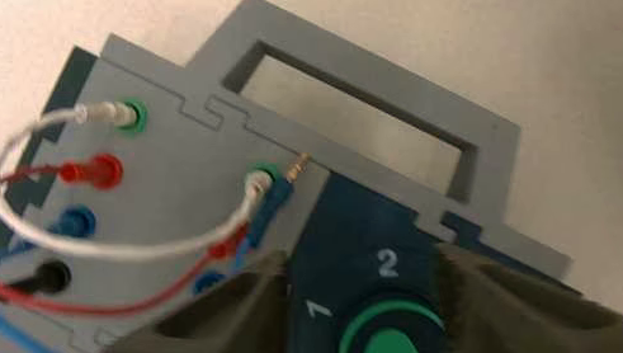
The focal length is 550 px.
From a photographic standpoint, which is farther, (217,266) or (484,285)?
(217,266)

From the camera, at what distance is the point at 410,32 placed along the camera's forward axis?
288mm

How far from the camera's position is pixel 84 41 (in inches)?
11.44

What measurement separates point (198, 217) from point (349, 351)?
0.073 meters

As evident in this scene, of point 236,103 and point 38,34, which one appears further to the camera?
point 38,34

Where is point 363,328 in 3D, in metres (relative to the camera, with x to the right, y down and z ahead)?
(0.018, 0.052, 0.188)

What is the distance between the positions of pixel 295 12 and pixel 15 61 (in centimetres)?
15.0

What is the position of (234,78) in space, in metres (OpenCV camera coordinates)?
(-0.030, -0.039, 0.216)

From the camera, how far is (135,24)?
0.950 ft

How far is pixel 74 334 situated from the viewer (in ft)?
0.686

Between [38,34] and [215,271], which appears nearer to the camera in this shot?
[215,271]

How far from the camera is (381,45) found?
28.8 centimetres

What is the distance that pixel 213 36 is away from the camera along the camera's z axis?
205 millimetres

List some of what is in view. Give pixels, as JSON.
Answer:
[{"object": "white wire", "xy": [122, 246]}]

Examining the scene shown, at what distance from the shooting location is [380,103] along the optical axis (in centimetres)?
21.0

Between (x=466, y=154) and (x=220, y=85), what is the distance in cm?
10.0

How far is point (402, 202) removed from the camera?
0.206m

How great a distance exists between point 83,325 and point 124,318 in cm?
1.6
